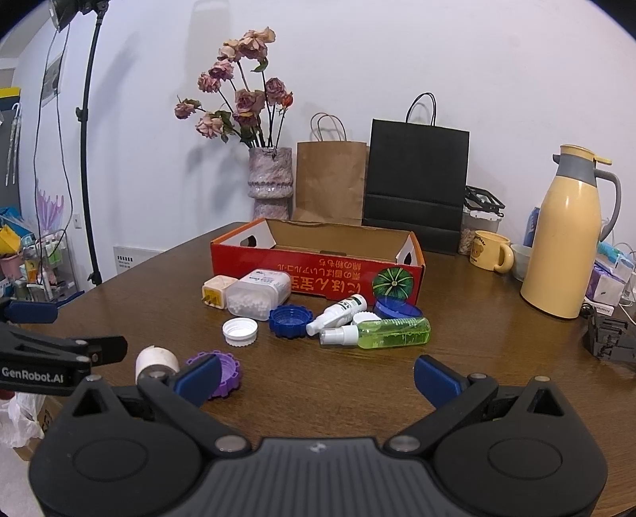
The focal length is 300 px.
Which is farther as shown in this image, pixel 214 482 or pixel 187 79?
pixel 187 79

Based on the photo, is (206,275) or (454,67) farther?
(454,67)

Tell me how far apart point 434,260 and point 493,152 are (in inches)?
15.88

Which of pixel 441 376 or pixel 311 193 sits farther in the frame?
pixel 311 193

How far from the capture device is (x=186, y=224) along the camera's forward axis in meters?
1.056

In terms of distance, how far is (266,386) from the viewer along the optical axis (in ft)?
0.899

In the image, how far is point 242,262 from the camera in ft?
1.485

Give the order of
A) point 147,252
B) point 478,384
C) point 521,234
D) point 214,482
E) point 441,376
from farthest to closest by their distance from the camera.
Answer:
point 147,252 > point 521,234 > point 441,376 > point 478,384 > point 214,482

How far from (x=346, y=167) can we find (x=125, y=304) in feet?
2.110

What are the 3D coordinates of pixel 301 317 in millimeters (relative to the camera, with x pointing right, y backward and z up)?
(-23, -376, -38)

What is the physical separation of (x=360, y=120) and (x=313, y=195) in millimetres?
269

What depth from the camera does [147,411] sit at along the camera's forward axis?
74 millimetres

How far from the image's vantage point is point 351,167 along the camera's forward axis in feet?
2.512

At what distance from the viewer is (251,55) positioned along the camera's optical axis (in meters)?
0.496

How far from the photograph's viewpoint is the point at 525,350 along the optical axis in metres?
0.333

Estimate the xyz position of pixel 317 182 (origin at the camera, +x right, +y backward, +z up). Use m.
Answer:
(-0.007, -0.809, 0.301)

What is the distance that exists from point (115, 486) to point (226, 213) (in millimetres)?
1045

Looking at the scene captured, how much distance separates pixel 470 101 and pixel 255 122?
611mm

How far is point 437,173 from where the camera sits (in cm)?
66.2

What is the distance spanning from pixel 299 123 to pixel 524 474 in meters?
0.946

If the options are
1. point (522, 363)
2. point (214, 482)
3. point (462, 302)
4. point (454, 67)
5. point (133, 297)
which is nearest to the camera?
point (214, 482)

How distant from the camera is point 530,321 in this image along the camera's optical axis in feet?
1.328

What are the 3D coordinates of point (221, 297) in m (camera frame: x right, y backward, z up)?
(-0.137, -0.397, -0.014)
